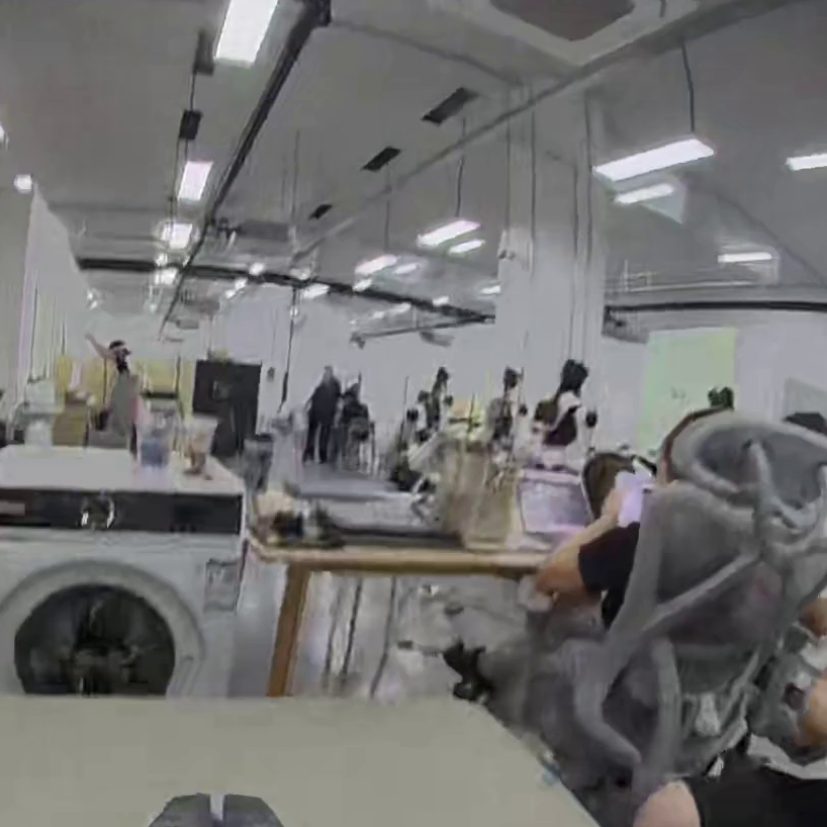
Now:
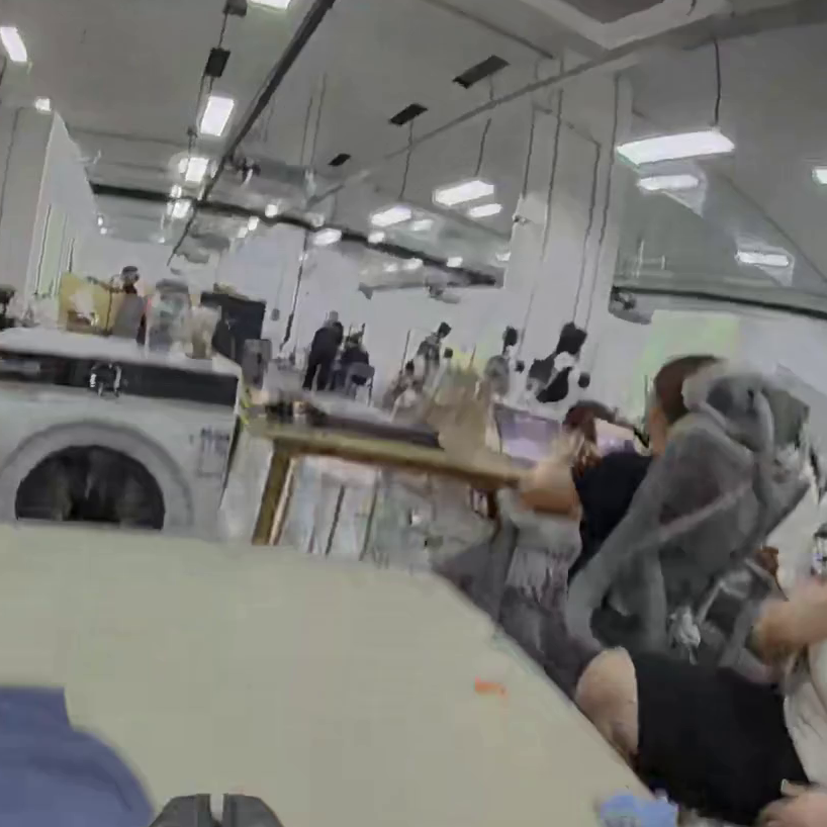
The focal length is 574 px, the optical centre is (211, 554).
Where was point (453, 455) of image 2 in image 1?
[473, 553]
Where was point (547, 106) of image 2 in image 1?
[521, 135]
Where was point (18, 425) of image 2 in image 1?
[9, 569]
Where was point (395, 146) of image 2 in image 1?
[374, 191]
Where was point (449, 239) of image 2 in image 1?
[436, 279]
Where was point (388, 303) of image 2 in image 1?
[382, 350]
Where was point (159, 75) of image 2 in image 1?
[134, 142]
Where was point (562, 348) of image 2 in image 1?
[565, 387]
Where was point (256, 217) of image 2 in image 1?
[242, 277]
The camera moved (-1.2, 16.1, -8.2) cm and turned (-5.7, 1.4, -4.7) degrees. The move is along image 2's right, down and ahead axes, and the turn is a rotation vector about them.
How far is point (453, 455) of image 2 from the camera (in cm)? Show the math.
Same point in image 1: (473, 553)
Lens distortion: too large to triangulate
Depth by eye ~ 132.3 cm
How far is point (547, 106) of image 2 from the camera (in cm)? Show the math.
Same point in image 1: (521, 135)
Lens distortion: too large to triangulate
Depth by eye ~ 432.2 cm
